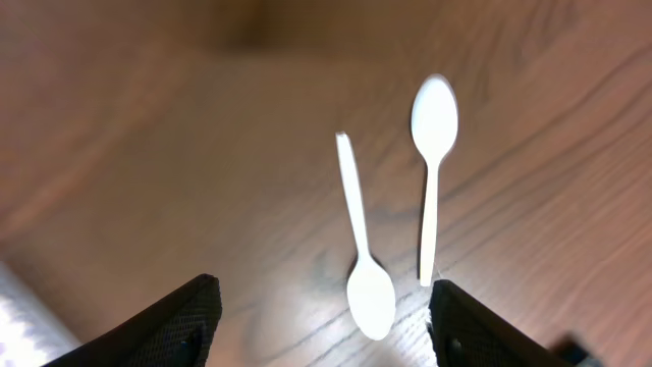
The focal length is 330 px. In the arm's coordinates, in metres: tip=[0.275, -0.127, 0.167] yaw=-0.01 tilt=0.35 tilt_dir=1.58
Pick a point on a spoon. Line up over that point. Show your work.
Spoon: at (435, 105)
Where the gripper would land: (325, 206)
Offset right in the picture ≈ 0.085 m
Offset up in the picture ≈ 0.083 m
Picture right, in the arm's axes = (cos(yaw), sin(yaw)) = (cos(-0.01), sin(-0.01)) = (1.000, -0.010)
Picture up, in the arm's axes = (-sin(yaw), cos(yaw)) = (0.010, 1.000)
Move = offset right × picture right + offset up × picture up = 0.085 × (1.000, -0.010) + 0.083 × (0.010, 1.000) = (0.086, 0.082) m
New position = tip + move = (0.275, -0.127) + (0.086, 0.082) = (0.361, -0.045) m
Length of the move = √(0.086² + 0.082²) = 0.119 m
Lined up to begin with (within 0.02 m)? 0.119 ≥ 0.02, so no
